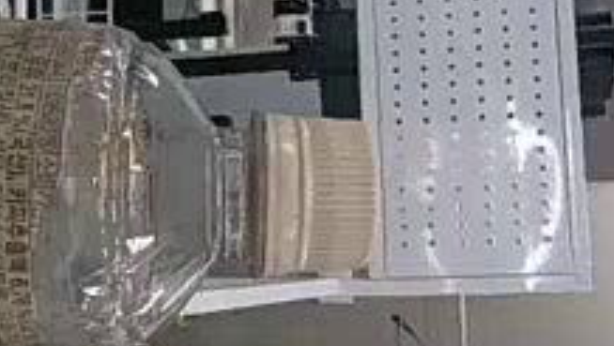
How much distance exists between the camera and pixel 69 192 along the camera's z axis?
3.43 inches

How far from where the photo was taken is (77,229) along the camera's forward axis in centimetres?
8.8

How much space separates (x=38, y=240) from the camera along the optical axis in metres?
0.09

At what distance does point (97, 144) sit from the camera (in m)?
0.09

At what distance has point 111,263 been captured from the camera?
3.65 inches

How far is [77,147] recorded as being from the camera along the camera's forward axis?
88 millimetres

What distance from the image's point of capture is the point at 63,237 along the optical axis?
0.287 ft
